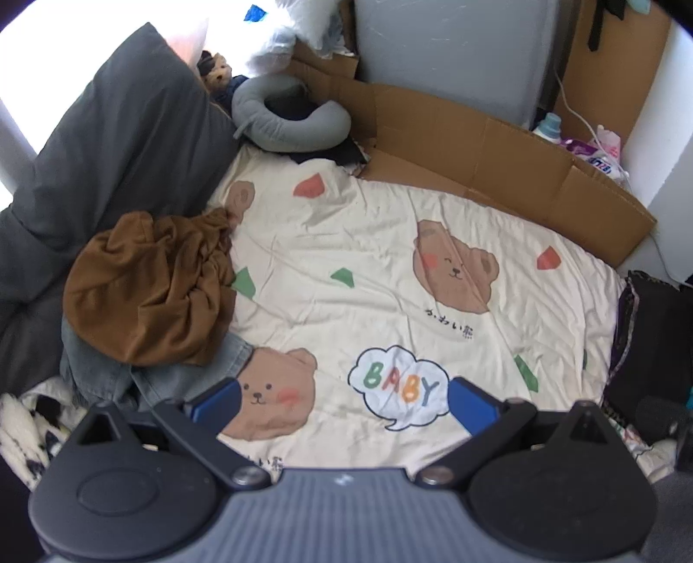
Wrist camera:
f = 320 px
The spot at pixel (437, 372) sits 50.7 cm from the camera.
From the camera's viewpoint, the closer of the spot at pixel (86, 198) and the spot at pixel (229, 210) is the spot at pixel (86, 198).
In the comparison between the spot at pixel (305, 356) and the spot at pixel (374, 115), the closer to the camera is the spot at pixel (305, 356).
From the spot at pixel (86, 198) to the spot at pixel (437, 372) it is 74.9 cm.
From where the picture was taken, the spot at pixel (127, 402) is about 46.6 cm away.
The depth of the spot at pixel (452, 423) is 46.4 cm.
